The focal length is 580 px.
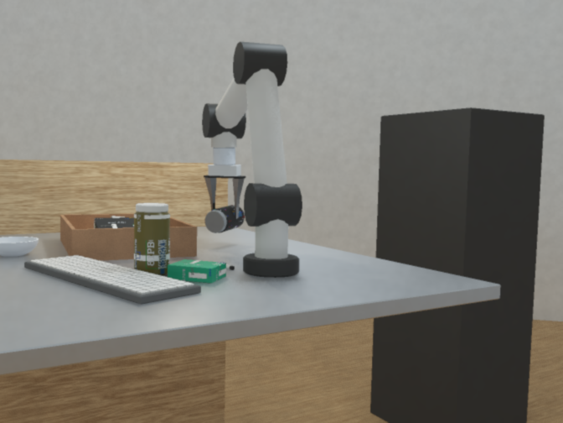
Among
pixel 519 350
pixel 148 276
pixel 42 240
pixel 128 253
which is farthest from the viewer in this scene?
pixel 519 350

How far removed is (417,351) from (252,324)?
1.510m

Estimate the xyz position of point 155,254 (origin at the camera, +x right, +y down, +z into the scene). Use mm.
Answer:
(-255, 87, 1155)

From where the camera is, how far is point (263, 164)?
4.017 ft

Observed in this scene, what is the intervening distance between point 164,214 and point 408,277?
52.8cm

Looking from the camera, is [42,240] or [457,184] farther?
[457,184]

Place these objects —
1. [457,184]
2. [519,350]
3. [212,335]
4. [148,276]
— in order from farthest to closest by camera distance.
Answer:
[519,350] > [457,184] > [148,276] > [212,335]

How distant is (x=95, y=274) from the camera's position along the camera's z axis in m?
1.081

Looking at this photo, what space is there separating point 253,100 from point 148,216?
0.347 metres

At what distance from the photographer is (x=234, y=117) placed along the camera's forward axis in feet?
4.841

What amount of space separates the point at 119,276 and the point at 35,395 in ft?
3.398

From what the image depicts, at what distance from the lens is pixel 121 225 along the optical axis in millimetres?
1416

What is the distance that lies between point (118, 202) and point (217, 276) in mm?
926

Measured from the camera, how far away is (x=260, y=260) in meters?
1.194

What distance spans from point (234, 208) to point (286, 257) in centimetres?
42.2

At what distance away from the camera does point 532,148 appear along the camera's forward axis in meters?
2.202

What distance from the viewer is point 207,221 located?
61.48 inches

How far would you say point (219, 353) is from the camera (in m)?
2.213

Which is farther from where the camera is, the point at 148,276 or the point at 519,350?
the point at 519,350

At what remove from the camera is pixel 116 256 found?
4.435ft

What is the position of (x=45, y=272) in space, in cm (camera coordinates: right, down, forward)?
(-48.1, 12.4, 115.2)

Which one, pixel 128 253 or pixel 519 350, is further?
pixel 519 350

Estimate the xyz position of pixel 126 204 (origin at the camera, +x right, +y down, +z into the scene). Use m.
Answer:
(-0.535, -0.025, 1.962)
